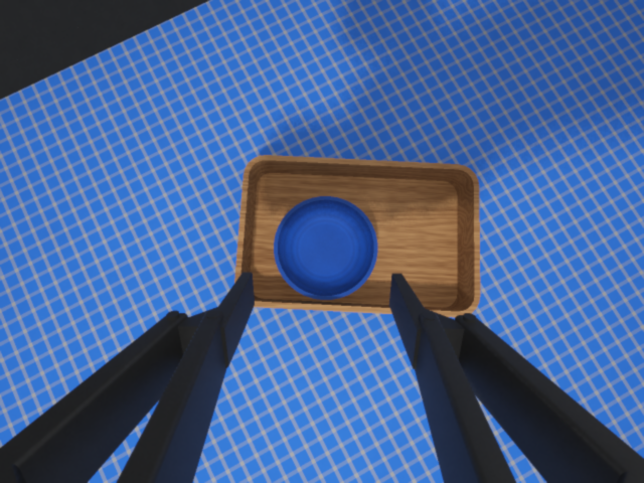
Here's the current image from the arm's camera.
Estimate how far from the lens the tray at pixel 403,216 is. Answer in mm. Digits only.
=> 263
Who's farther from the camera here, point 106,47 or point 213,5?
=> point 106,47
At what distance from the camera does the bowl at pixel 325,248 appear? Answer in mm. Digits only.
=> 256
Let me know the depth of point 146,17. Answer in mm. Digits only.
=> 526
